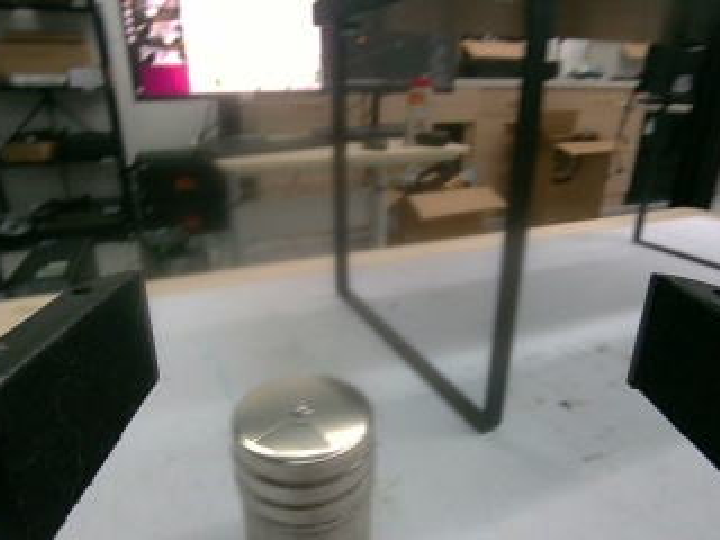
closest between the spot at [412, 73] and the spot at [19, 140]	spot at [412, 73]
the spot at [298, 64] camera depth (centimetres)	161
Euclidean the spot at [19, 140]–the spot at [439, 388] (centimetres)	300
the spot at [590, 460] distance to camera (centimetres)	24
